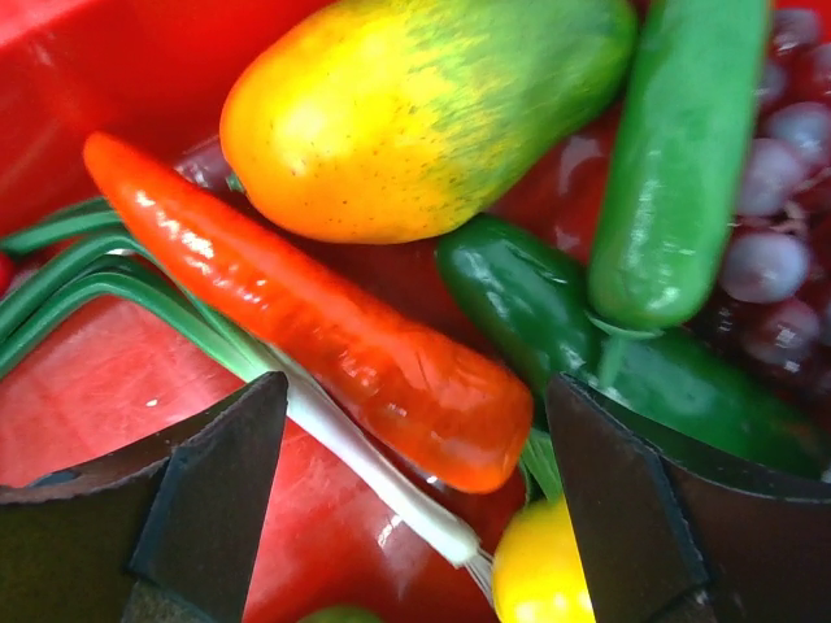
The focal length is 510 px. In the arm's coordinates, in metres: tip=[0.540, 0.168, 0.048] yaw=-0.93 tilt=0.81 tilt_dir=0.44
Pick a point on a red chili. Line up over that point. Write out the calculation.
Red chili: pixel (434, 399)
Going straight down, the gripper lands at: (414, 383)
Gap right in the image ≈ 0.003 m
Gap up in the image ≈ -0.002 m
Image right, in the arm's axes = (cos(yaw), sin(yaw)) = (cos(-0.93), sin(-0.93)) = (0.598, -0.802)
Image up, in the arm's axes = (-sin(yaw), cos(yaw)) = (0.802, 0.598)
Move = gap right × image right + gap up × image up = 0.003 × (0.598, -0.802) + (-0.002) × (0.802, 0.598) = (0.000, -0.004) m
Target = tip + move = (0.540, 0.168) + (0.000, -0.004) = (0.540, 0.164) m
Distance to move = √(0.000² + (-0.004)²) = 0.004 m
Already lined up (within 0.02 m)? 0.004 < 0.02, so yes
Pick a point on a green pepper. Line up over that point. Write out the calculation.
Green pepper: pixel (521, 288)
Going straight down, the gripper lands at: (414, 383)
Gap right in the image ≈ 0.030 m
Gap up in the image ≈ 0.027 m
Image right, in the arm's axes = (cos(yaw), sin(yaw)) = (cos(-0.93), sin(-0.93)) = (0.598, -0.802)
Image up, in the arm's axes = (-sin(yaw), cos(yaw)) = (0.802, 0.598)
Move = gap right × image right + gap up × image up = 0.030 × (0.598, -0.802) + 0.027 × (0.802, 0.598) = (0.040, -0.008) m
Target = tip + move = (0.540, 0.168) + (0.040, -0.008) = (0.580, 0.160) m
Distance to move = √(0.040² + (-0.008)²) = 0.041 m
Already lined up (within 0.02 m)? 0.041 ≥ 0.02, so no
